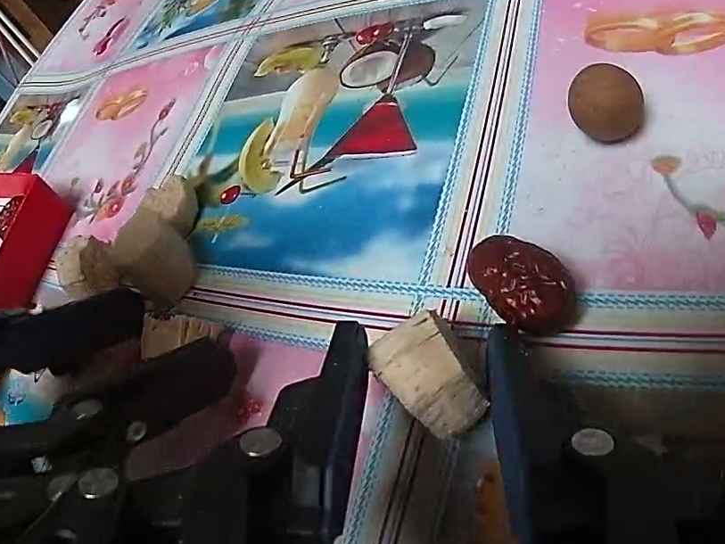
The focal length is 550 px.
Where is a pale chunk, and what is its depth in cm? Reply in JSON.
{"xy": [429, 383], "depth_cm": 10.9}
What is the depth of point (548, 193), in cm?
15.0
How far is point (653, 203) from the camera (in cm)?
13.6
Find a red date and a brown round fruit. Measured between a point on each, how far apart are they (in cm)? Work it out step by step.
Red date: at (520, 284), depth: about 12.4 cm
Brown round fruit: at (605, 102), depth: about 13.9 cm
Difference in the image plane: about 5.2 cm
Depth difference = 13.9 - 12.4 = 1.5 cm
Total distance = sqrt(difference in the image plane^2 + depth difference^2) = sqrt(5.2^2 + 1.5^2) = 5.4 cm
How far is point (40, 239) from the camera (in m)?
0.225
